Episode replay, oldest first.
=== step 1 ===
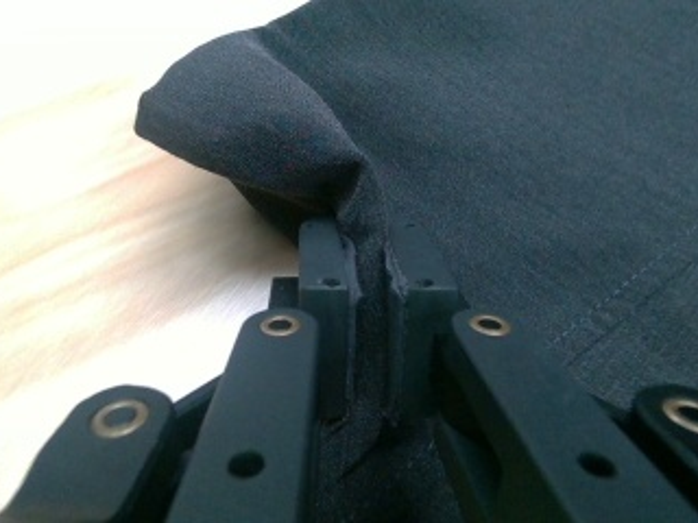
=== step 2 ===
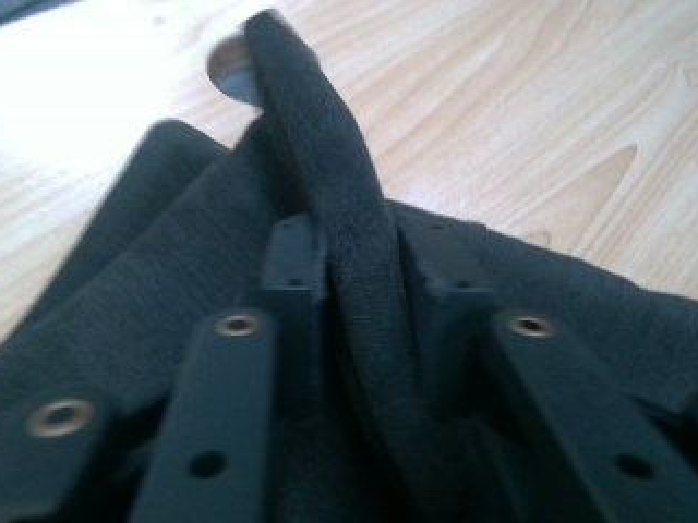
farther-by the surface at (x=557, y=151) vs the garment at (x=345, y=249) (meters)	0.104
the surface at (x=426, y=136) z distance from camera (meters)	0.198
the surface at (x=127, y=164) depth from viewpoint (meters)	0.161
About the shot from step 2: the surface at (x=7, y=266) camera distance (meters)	0.143
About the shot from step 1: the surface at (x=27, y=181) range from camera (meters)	0.124
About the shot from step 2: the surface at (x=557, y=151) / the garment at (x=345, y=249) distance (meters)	0.144
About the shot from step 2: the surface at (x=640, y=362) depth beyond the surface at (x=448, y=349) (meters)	0.054
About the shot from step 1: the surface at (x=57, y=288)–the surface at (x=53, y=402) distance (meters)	0.027
